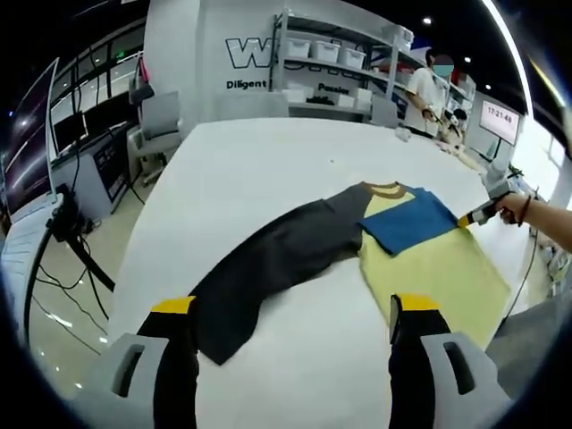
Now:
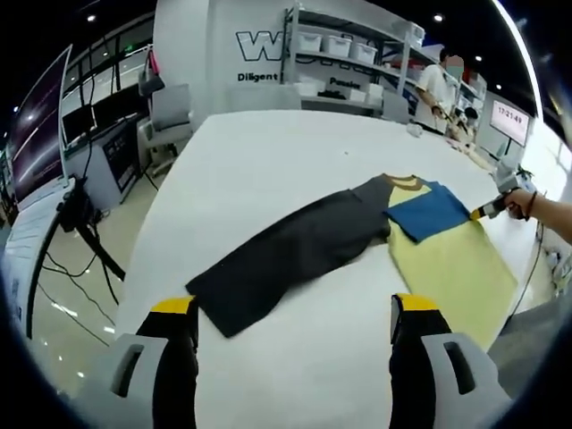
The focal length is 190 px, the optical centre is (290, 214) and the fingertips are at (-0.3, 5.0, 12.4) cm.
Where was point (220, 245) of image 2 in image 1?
[209, 255]
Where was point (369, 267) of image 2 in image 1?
[338, 282]
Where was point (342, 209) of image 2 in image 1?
[315, 220]
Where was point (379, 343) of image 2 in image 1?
[370, 348]
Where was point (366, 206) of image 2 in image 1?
[340, 216]
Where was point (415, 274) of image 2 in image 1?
[391, 287]
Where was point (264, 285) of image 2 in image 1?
[246, 298]
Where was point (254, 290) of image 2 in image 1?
[237, 303]
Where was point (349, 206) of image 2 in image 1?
[322, 216]
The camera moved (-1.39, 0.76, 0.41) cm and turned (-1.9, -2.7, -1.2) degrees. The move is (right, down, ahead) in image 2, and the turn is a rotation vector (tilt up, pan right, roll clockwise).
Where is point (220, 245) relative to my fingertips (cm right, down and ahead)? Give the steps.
Match in image 1: (209, 255)
Lens distortion: small
Corrected for the turn = (209, 255) rotated by (1.9, 2.7, 1.2) degrees = (219, 246)
Disparity in x = 219 - 220 = -1 px, too small to triangulate
Depth by eye ≈ 25.5 cm
Right of the camera ≈ -10.0 cm
Down from the camera ≈ 4.4 cm
From the fingertips = (right, down, depth) - fingertips = (-10.0, 4.4, 25.5) - (-0.3, 5.0, 12.4) = (-9.7, -0.6, 13.1) cm
Between the fingers? no
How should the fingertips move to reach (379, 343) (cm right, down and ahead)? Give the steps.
Match in image 1: (370, 348)
Lens distortion: too large to triangulate
Depth by eye ≈ 16.1 cm
Right of the camera ≈ 10.1 cm
Down from the camera ≈ 14.7 cm
From the fingertips = (right, down, depth) - fingertips = (10.1, 14.7, 16.1) - (-0.3, 5.0, 12.4) = (10.4, 9.7, 3.7) cm
Between the fingers? no
